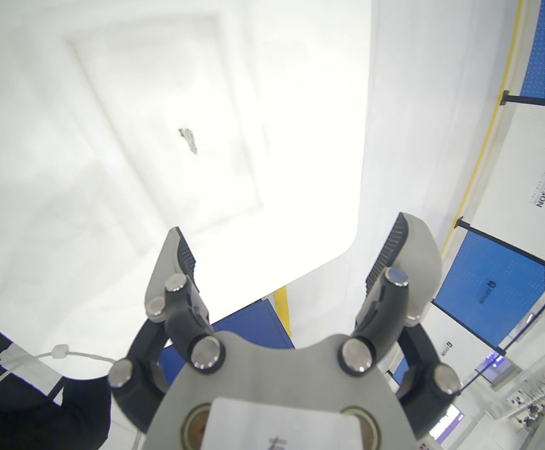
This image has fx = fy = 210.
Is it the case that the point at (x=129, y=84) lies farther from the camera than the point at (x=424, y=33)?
no
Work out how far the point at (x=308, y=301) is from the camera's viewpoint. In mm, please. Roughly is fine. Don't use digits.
one thousand seven hundred fifty-nine millimetres
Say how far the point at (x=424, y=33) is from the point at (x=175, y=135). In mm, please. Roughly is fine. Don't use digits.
one thousand five hundred seventy-seven millimetres
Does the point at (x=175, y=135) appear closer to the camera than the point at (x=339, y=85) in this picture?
yes
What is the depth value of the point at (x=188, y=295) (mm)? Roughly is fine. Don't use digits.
eighty-one millimetres
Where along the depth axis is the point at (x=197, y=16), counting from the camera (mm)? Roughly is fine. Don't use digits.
one hundred eighty-three millimetres
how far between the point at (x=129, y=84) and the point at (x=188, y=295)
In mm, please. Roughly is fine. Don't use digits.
two hundred fifteen millimetres
